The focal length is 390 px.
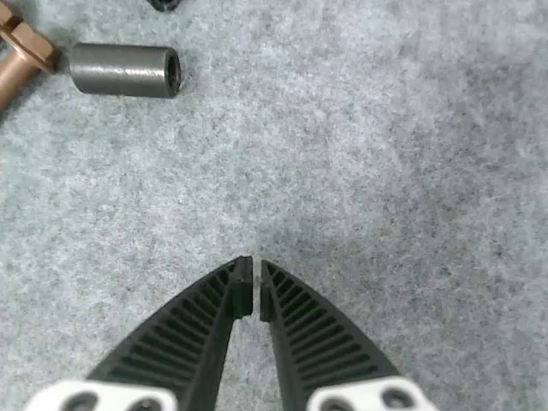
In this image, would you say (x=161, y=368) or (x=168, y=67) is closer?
(x=161, y=368)

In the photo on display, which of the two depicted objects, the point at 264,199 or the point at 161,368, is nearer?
the point at 161,368

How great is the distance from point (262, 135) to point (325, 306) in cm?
6.9

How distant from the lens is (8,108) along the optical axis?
14.8 cm

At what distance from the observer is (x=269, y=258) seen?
0.458ft

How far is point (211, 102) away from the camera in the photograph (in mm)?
147

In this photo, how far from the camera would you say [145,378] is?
0.262 ft

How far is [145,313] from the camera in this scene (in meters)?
0.139

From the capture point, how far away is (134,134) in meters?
0.146

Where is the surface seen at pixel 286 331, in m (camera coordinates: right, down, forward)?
(0.001, 0.032, 0.098)

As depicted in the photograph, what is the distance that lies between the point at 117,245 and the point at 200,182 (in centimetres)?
3.8

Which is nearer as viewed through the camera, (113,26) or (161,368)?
(161,368)

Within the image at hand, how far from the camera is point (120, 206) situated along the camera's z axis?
143 mm

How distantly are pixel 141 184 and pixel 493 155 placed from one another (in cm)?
13.0

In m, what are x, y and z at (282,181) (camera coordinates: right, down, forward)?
(0.000, -0.009, 0.143)

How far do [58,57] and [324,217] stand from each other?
119 millimetres

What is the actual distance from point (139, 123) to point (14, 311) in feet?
0.269

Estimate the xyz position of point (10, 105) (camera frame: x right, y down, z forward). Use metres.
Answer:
(-0.104, -0.038, 0.148)

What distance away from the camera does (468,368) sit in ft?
0.438

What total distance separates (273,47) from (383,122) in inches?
2.00

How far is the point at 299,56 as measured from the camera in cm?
14.8
